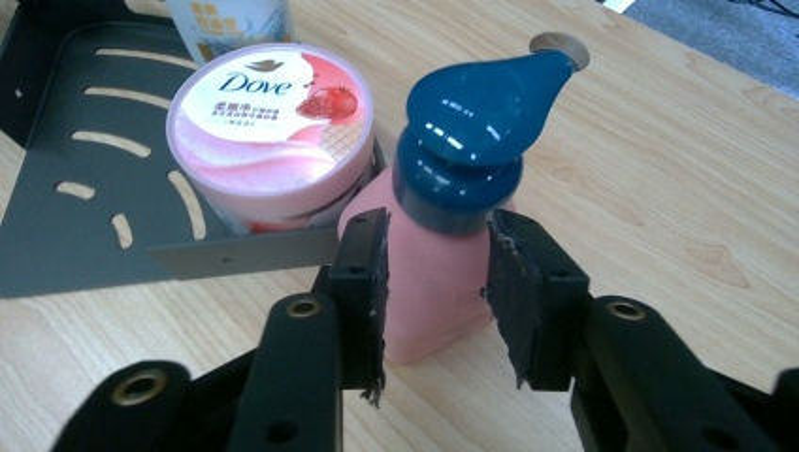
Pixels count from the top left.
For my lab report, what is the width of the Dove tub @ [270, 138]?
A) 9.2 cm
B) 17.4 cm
A
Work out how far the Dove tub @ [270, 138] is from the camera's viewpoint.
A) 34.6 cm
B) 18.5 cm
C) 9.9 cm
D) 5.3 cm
B
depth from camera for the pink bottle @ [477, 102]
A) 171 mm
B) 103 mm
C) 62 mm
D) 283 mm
B
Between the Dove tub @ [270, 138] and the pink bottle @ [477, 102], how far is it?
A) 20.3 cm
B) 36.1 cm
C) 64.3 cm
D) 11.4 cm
D
